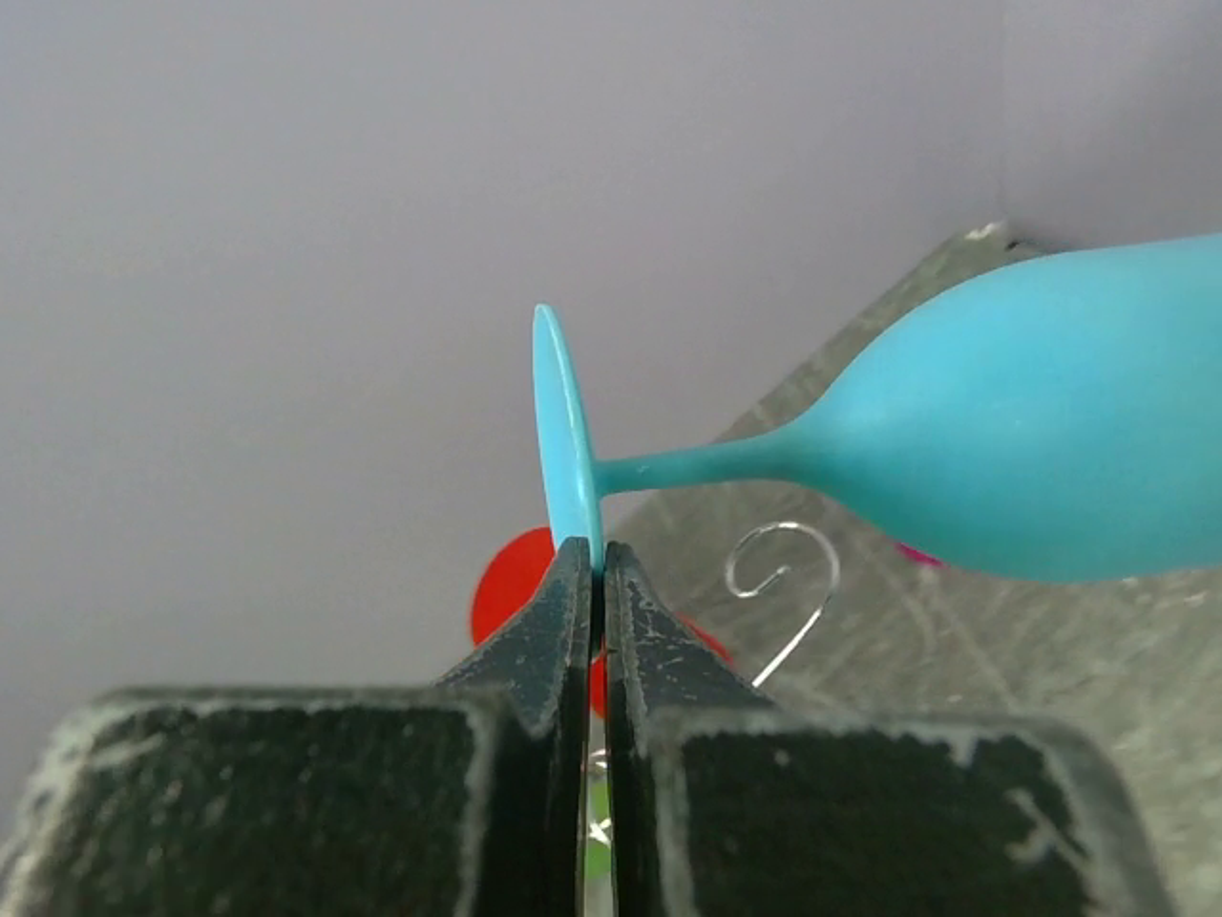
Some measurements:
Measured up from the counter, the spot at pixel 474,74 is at 0.450 meters.
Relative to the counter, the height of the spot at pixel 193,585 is 0.275 meters.
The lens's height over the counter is 0.620 meters.
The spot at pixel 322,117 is 0.483 meters above the counter.
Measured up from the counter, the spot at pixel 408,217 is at 0.399 meters.
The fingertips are 0.502 meters off the counter.
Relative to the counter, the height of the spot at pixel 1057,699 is 0.000 meters.
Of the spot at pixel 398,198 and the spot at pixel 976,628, the spot at pixel 976,628 is lower.
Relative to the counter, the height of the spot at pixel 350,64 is 0.497 meters.
